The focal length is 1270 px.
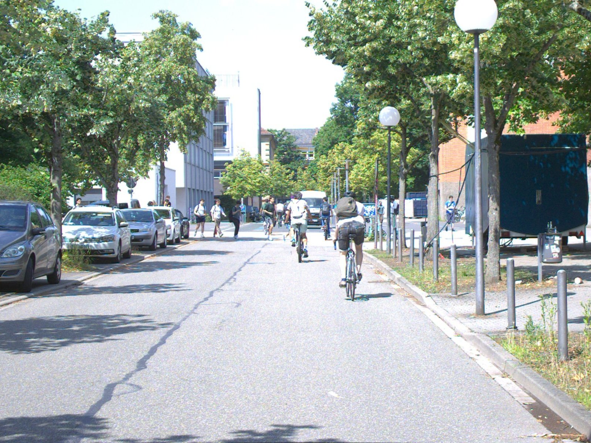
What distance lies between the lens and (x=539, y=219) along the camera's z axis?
3197cm

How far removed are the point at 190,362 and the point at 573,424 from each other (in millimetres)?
4552

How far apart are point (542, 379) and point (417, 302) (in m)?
8.82

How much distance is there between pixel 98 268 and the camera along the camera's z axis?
29391mm

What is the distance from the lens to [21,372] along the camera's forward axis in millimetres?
11596

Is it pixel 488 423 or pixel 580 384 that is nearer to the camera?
pixel 488 423

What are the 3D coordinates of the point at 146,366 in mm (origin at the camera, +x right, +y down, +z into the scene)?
(-1394, 1346, 11813)

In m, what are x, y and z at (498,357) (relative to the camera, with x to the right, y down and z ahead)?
(1.96, 1.31, 12.23)

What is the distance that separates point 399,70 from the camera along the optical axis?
93.2ft

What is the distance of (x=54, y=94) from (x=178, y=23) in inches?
1023

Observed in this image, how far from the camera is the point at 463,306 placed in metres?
17.8

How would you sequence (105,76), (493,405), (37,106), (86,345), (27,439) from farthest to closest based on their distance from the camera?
1. (105,76)
2. (37,106)
3. (86,345)
4. (493,405)
5. (27,439)

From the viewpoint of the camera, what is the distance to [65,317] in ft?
56.4

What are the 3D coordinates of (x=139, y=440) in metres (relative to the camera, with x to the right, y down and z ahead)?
(-1.01, 1.42, 8.23)

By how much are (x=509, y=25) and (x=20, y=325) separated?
814 cm

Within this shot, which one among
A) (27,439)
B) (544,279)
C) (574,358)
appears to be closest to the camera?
(27,439)

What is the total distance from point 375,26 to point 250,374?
59.0 feet

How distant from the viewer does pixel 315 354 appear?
1277cm

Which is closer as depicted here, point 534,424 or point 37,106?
point 534,424

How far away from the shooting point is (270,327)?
1539 centimetres

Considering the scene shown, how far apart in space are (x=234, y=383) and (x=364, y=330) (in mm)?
4601

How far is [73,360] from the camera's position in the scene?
12.5 m

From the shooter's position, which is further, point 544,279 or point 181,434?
point 544,279
